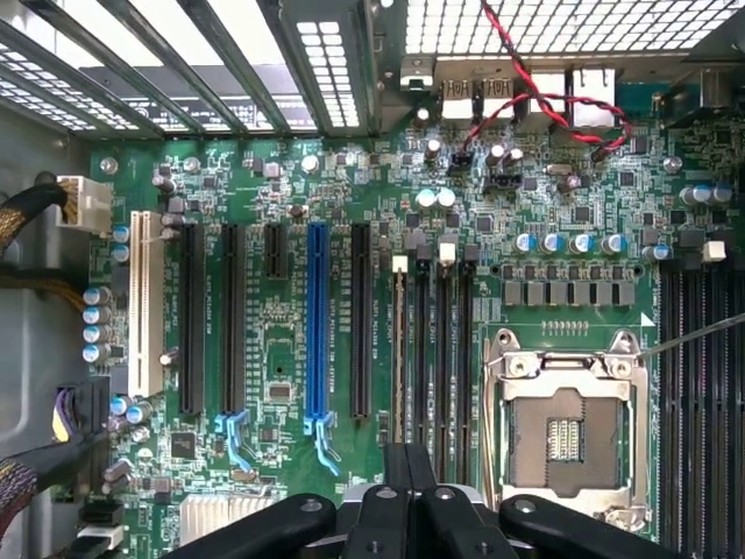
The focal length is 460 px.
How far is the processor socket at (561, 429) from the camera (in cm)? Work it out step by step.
Actual size ≈ 7.0 cm
Edge pixels: (498, 429), (647, 431)
Size in pixels = √((647 - 498)² + (431 - 429)²) = 149 px
Depth = focal length · actual size / size in pixels = 460 · 7.0 / 149 = 21.6 cm
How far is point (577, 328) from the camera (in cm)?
21.5
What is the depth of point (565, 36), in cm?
16.8
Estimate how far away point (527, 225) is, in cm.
21.7
